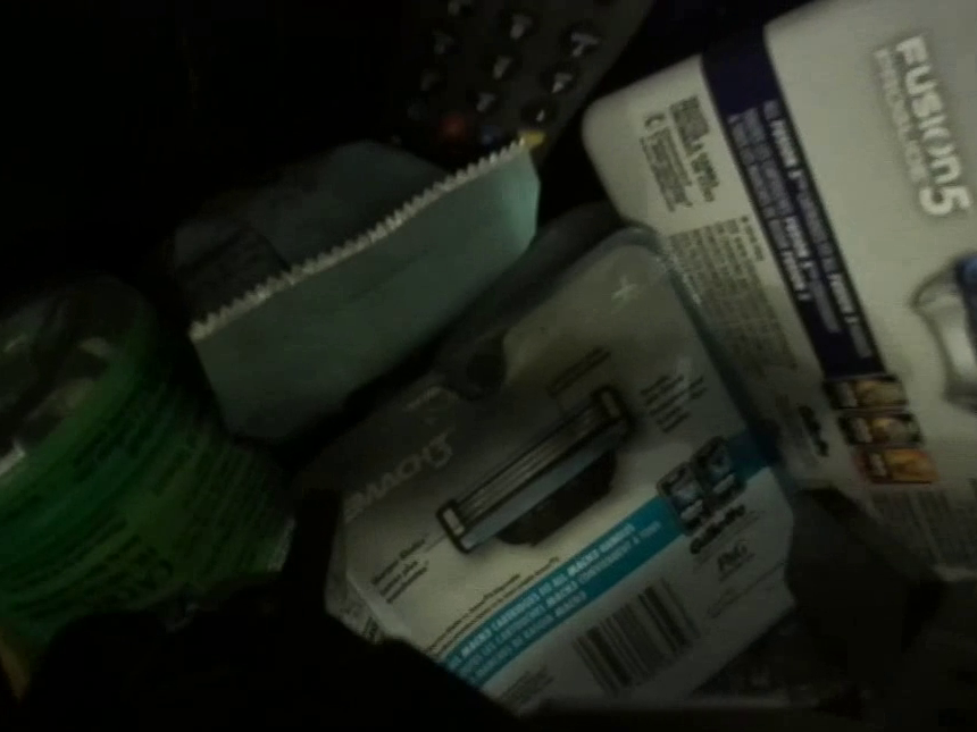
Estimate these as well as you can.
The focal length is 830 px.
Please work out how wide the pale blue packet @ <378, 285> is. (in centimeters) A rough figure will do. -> Around 5 centimeters, I'd say.
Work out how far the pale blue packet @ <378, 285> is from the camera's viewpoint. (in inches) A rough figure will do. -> Maybe 7 inches.
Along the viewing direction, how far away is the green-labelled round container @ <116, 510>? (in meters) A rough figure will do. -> It's about 0.15 meters away.
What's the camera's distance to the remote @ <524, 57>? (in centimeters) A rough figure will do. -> The camera is 17 centimeters from the remote @ <524, 57>.
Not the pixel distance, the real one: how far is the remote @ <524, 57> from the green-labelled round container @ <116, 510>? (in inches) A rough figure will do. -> My estimate is 5 inches.
